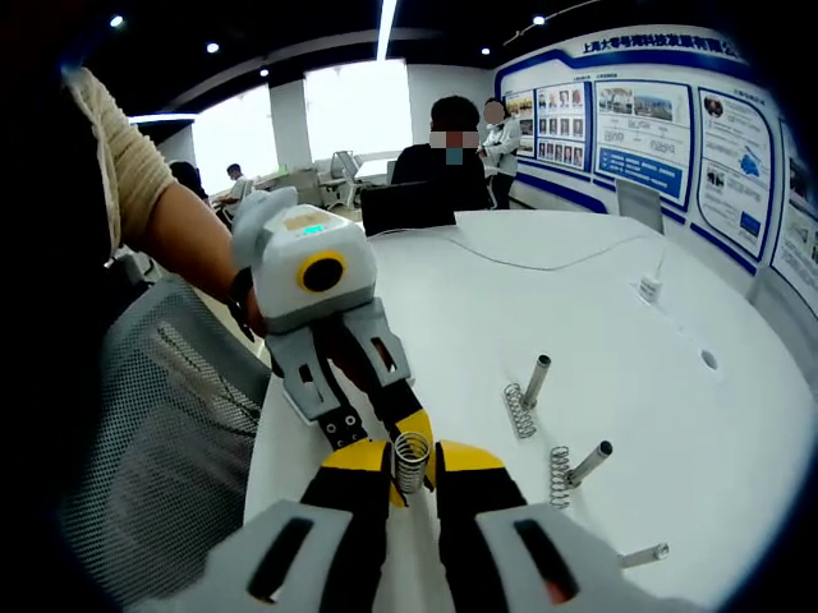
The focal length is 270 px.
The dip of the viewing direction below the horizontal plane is 35 deg.
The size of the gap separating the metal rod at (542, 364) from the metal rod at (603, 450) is 7 cm.
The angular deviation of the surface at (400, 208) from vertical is 8 deg.
